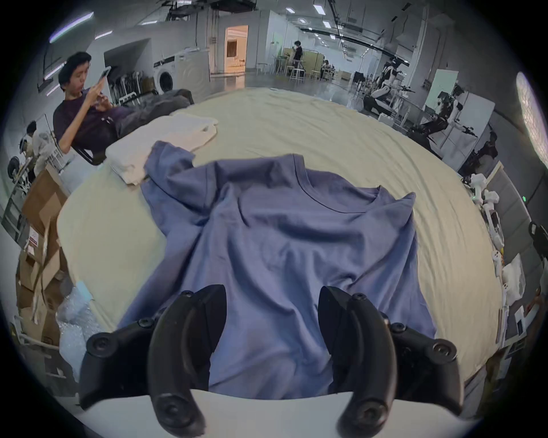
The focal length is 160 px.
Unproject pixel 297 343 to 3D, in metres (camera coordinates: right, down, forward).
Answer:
(0.024, 0.129, 0.135)

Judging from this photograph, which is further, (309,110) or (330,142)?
(309,110)

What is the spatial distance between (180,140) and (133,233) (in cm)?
23.5

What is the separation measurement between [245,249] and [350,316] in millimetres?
142

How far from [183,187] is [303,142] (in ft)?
0.954

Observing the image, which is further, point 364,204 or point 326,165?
point 326,165

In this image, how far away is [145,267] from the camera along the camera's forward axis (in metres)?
0.157

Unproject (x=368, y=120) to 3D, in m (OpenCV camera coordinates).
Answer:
(0.472, -0.495, 0.620)

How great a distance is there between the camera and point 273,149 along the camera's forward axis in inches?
12.80

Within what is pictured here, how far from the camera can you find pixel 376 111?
2.529 metres

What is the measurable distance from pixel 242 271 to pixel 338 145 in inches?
15.08

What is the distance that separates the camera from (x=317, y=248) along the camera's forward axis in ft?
0.647

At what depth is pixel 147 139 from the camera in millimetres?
276

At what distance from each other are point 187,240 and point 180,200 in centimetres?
7.1

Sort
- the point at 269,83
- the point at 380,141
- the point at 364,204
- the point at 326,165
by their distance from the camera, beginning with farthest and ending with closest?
the point at 269,83 > the point at 380,141 > the point at 326,165 > the point at 364,204

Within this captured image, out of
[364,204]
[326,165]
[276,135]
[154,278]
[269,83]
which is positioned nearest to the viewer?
[154,278]

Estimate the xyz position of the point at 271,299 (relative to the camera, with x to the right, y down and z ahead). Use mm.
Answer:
(-3, 84, 156)

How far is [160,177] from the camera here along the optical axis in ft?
0.705

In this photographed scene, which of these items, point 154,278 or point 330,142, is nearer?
point 154,278

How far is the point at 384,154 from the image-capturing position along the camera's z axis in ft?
1.313

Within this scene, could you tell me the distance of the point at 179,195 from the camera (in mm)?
205

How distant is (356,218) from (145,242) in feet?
1.011

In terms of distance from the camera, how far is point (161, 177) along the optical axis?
0.215 m
